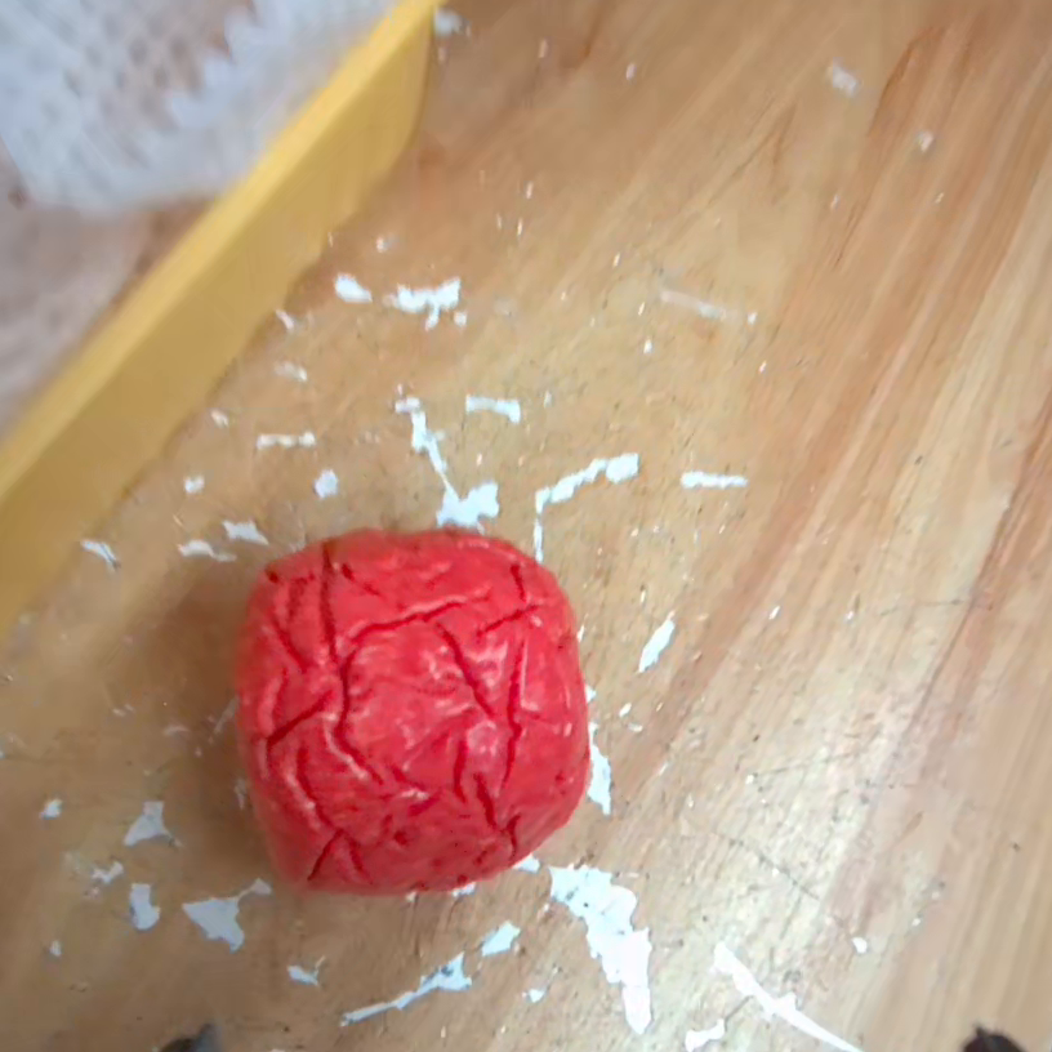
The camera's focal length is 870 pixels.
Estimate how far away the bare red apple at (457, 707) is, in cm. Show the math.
Real size ~ 5.8 cm
Edges: (236, 722), (589, 699)
Size in pixels = sqrt((589 - 236)**2 + (722 - 699)**2) = 354 px
Distance from the camera = focal length * real size / size in pixels = 870 * 5.8 / 354 = 14.3 cm
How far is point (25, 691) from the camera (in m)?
0.184
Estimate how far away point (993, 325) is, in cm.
27.8
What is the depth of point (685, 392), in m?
0.243
